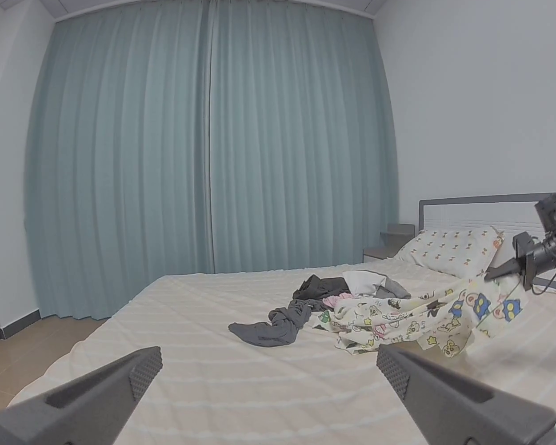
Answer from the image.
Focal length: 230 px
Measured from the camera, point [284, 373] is 47 centimetres away.
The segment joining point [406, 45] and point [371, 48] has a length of 46 centimetres.
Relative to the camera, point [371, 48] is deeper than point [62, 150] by 58 centimetres.
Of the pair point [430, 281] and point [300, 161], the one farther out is point [300, 161].
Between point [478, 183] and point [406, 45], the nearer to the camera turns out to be point [478, 183].
